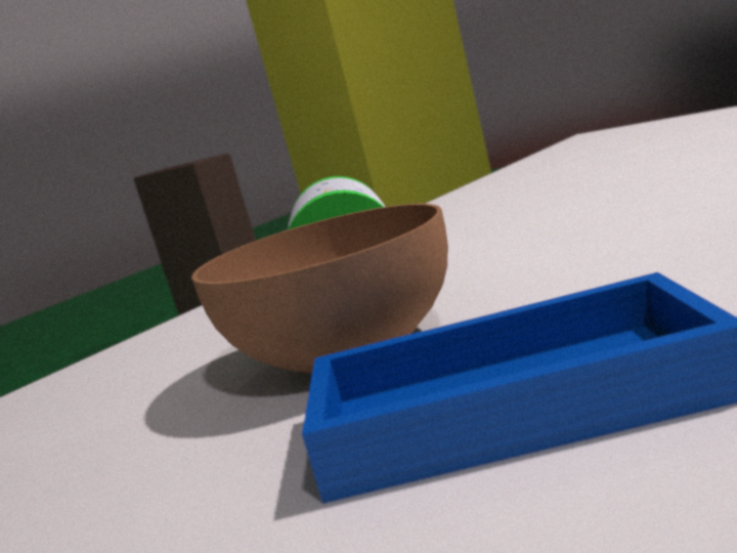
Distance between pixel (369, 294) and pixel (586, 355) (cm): 9
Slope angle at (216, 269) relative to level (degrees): 89
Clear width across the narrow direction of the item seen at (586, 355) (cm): 5
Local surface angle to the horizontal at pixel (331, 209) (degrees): 90
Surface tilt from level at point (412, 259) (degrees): 85
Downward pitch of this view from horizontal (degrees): 13
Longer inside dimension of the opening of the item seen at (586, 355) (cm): 12
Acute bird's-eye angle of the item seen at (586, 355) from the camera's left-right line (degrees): 1
